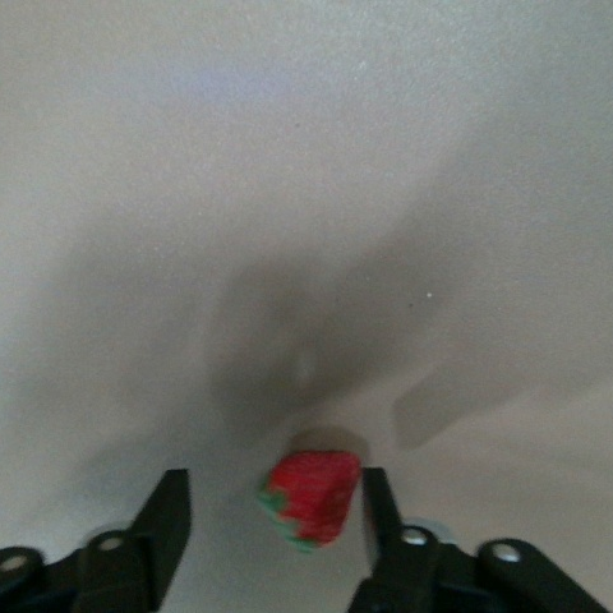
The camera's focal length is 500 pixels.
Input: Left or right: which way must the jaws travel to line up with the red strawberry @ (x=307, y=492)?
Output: Right.
